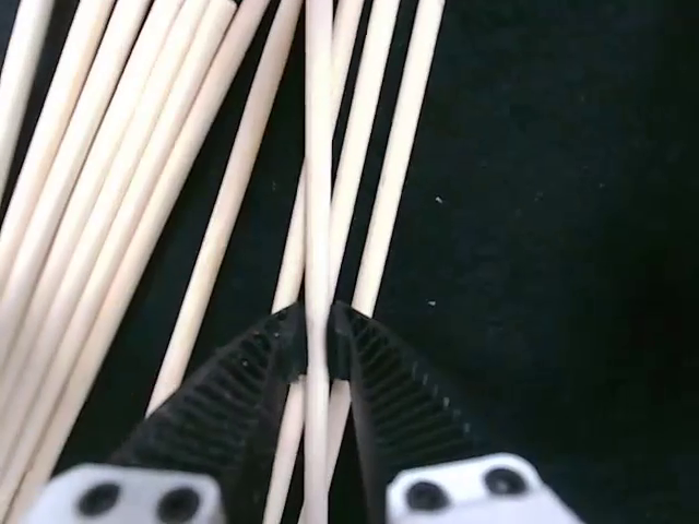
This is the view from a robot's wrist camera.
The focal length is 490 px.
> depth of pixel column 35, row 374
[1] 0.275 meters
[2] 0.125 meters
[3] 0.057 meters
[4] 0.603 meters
2
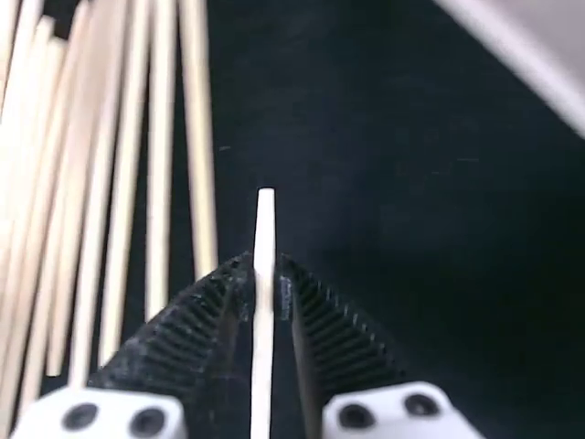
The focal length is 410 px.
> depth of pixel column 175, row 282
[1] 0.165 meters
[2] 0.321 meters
1
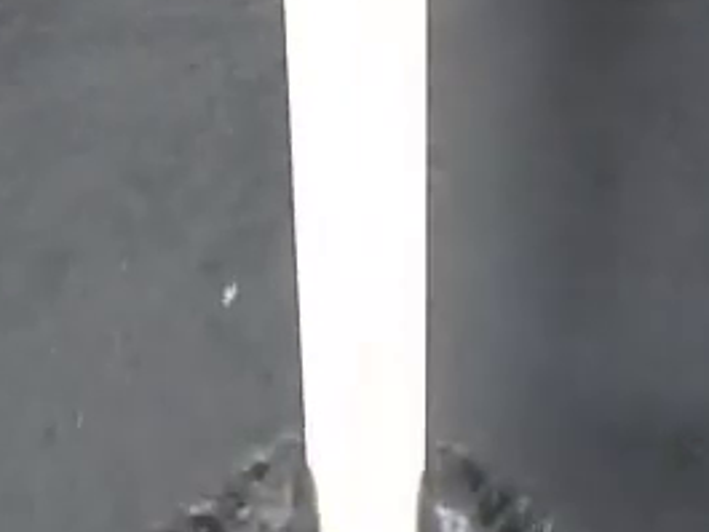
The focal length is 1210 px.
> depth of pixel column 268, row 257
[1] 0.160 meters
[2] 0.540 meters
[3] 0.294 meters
1
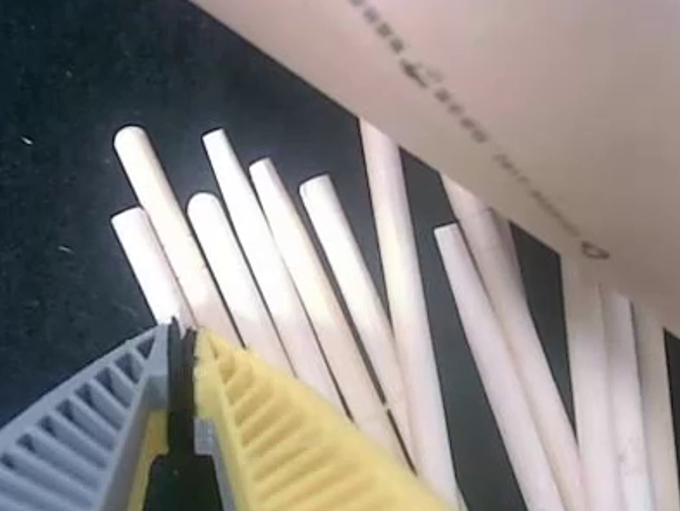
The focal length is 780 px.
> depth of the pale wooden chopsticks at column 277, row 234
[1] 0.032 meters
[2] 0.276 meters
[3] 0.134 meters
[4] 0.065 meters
3
